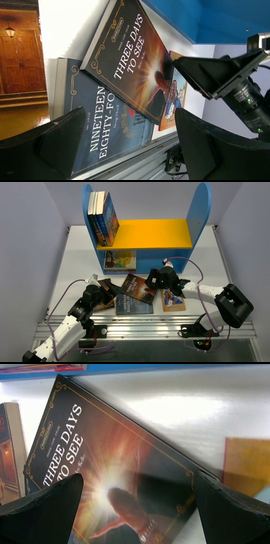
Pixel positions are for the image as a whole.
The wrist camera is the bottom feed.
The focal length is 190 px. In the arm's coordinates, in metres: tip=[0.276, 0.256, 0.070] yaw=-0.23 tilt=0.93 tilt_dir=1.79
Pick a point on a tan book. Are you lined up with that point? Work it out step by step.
Tan book: pixel (260, 465)
Where the gripper would land if lowered straight down: (150, 472)
Offset right in the image ≈ 0.082 m
Offset up in the image ≈ 0.009 m
Image right, in the arm's axes = (cos(yaw), sin(yaw)) = (cos(-0.23), sin(-0.23)) = (0.974, -0.228)
Image up, in the arm's axes = (-sin(yaw), cos(yaw)) = (0.228, 0.974)
Move = offset right × image right + offset up × image up = 0.082 × (0.974, -0.228) + 0.009 × (0.228, 0.974) = (0.082, -0.010) m
Goal = tip + move = (0.276, 0.256) + (0.082, -0.010) = (0.358, 0.246) m
Distance to move = √(0.082² + (-0.010)²) = 0.083 m
Lined up (within 0.02 m)? 0.083 ≥ 0.02, so no
